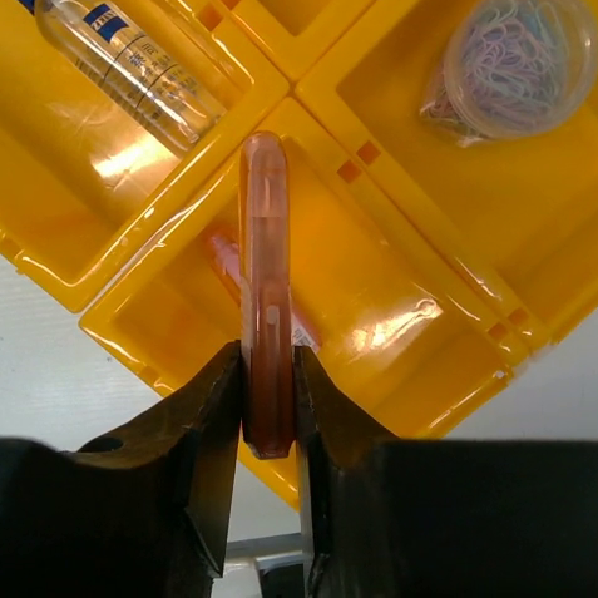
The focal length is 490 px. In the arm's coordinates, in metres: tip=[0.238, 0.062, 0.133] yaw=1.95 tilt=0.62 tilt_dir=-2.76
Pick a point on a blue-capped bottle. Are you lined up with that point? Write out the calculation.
Blue-capped bottle: pixel (88, 28)
Where the gripper would land if lowered straight down: (267, 356)
Error right in the image ≈ -0.078 m
Error up in the image ≈ 0.112 m
Image right, in the arm's axes = (cos(yaw), sin(yaw)) = (cos(1.95), sin(1.95)) = (-0.370, 0.929)
Image up, in the arm's axes = (-sin(yaw), cos(yaw)) = (-0.929, -0.370)
Move = error right · image right + error up · image up = -0.078 · (-0.370, 0.929) + 0.112 · (-0.929, -0.370) = (-0.075, -0.114) m
New position = tip + move = (0.238, 0.062) + (-0.075, -0.114) = (0.163, -0.052) m
Length of the move = √((-0.075)² + (-0.114)²) = 0.136 m
Lined up (within 0.02 m)? 0.136 ≥ 0.02, so no
